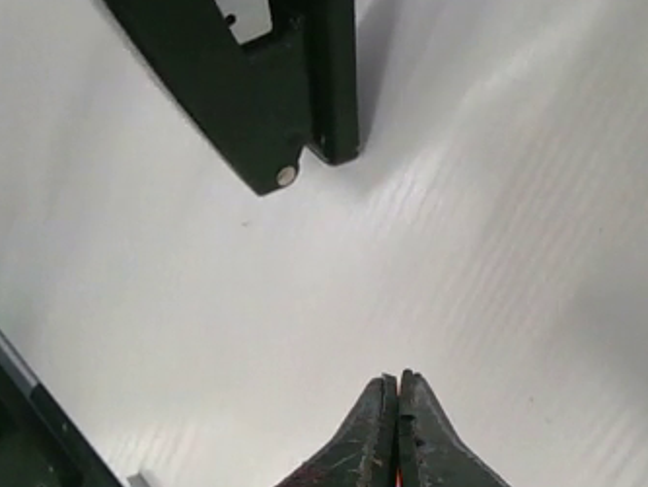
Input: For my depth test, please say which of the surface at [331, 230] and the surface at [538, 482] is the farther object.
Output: The surface at [331, 230] is further.
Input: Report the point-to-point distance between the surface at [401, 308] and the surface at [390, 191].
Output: My estimate is 3 centimeters.
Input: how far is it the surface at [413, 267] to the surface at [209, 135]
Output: My estimate is 7 centimeters.
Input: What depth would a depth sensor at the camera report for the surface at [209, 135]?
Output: 19 centimeters or so.
